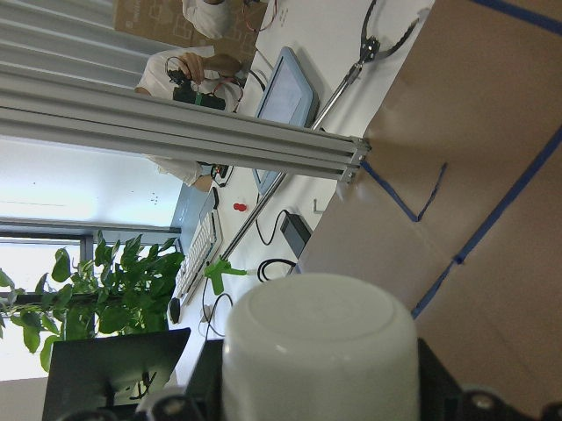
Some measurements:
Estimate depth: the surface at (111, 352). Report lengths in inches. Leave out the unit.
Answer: 39.1
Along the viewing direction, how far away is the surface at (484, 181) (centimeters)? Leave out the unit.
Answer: 44.0
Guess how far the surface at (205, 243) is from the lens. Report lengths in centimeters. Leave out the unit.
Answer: 131.2
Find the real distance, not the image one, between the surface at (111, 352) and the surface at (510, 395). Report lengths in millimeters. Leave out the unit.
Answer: 890
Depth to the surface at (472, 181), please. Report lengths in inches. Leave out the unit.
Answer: 17.8
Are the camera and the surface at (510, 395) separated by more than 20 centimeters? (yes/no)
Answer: Yes
